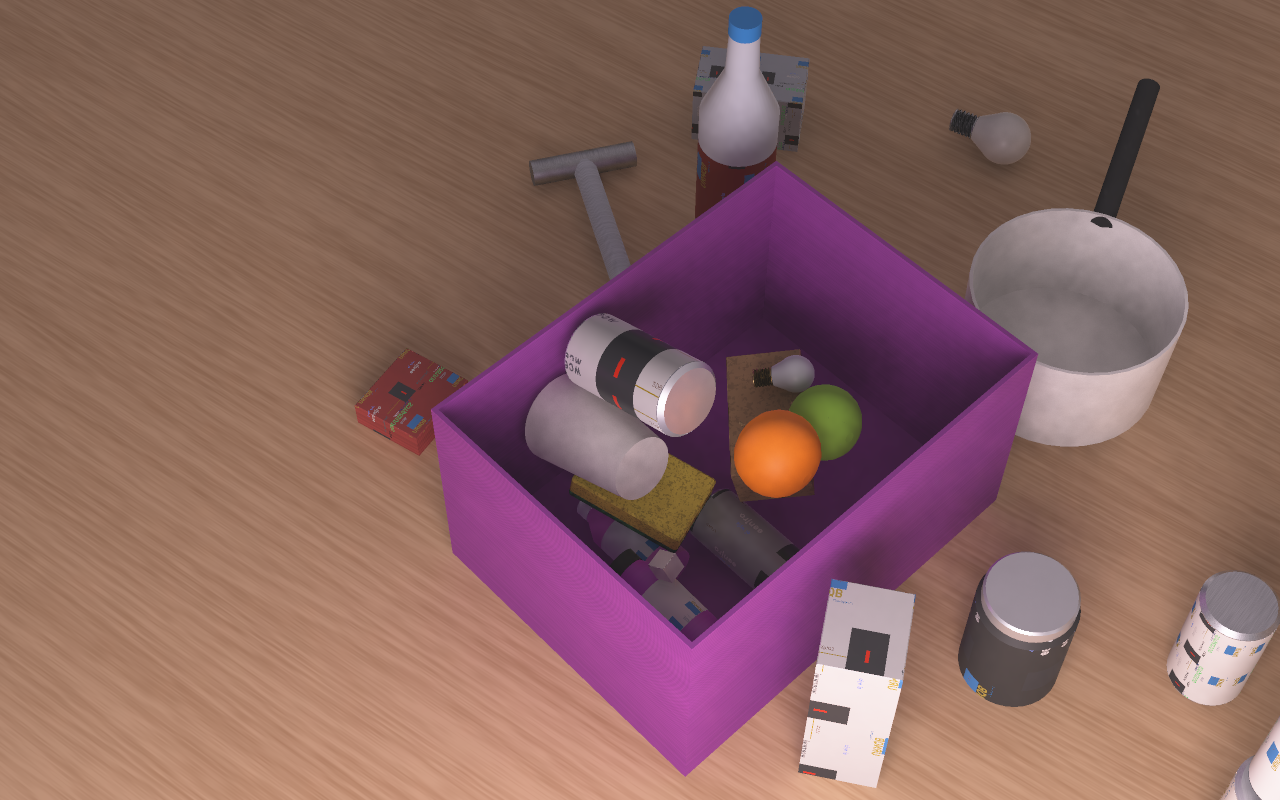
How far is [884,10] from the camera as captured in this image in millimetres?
2082

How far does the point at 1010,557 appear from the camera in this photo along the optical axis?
150.8cm

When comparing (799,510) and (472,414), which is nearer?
(472,414)

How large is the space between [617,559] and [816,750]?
9.19 inches

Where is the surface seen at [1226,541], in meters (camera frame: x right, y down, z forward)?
(0.532, 0.128, 1.665)

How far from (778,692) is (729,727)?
6.3 centimetres

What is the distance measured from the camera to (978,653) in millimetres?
1526

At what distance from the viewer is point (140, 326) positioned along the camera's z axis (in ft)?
5.934

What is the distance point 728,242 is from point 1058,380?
1.052 ft

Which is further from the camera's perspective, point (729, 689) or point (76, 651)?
point (76, 651)

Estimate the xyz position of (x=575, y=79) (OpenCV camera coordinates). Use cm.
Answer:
(-7.1, -35.2, 201.5)

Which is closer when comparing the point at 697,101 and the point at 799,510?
the point at 799,510

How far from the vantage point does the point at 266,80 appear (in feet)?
6.603

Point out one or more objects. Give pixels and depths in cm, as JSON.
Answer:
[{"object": "can", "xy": [1223, 637], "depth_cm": 147.8}]

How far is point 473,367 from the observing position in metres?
1.780

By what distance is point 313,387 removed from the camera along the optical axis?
1765 millimetres

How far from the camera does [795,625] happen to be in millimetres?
1492

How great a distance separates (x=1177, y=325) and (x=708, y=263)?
1.445 feet
